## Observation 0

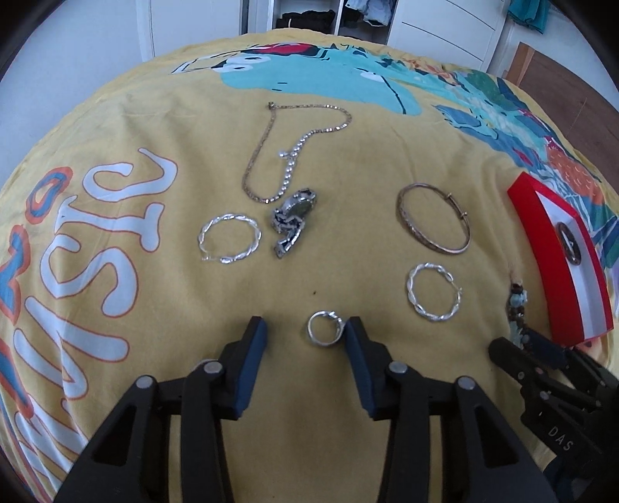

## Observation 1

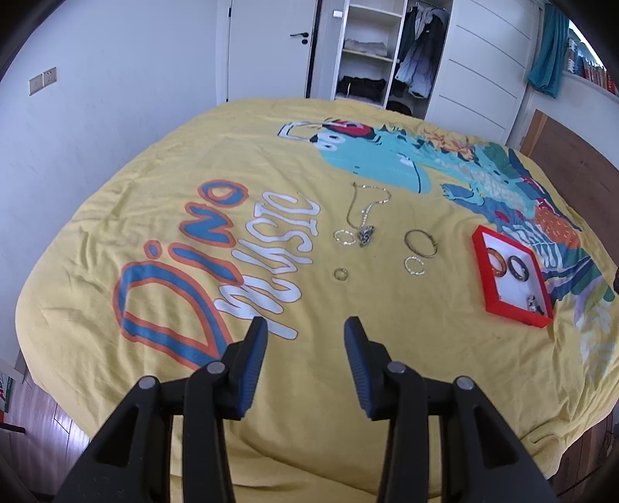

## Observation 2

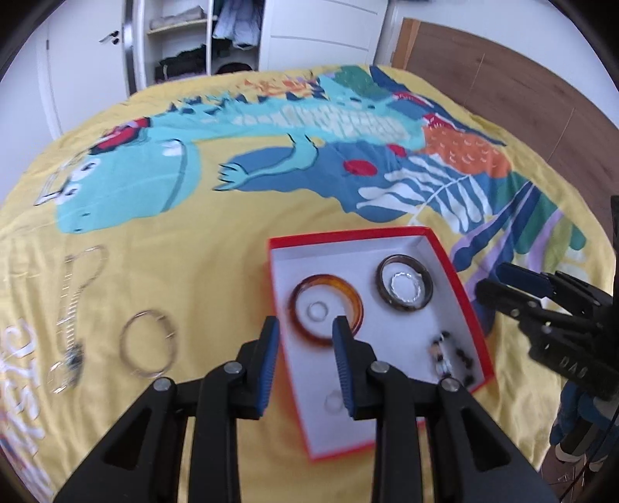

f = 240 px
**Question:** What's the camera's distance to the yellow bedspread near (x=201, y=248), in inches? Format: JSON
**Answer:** {"answer_in": 10}

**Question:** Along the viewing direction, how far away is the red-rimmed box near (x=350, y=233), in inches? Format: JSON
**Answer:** {"answer_in": 10}

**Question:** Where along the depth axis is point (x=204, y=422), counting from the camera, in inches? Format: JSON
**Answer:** {"answer_in": 2}

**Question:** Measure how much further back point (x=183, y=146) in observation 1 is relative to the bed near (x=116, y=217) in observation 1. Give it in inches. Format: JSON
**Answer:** {"answer_in": 9}

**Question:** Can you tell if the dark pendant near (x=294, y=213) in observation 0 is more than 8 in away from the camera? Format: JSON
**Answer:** {"answer": false}

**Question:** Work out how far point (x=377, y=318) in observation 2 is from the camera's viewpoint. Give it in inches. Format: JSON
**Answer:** {"answer_in": 9}

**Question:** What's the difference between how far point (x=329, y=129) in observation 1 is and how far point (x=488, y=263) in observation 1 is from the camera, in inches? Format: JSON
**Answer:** {"answer_in": 15}

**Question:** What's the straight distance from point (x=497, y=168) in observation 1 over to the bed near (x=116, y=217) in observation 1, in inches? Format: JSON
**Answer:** {"answer_in": 57}

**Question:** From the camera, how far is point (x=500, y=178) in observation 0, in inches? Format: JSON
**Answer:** {"answer_in": 8}

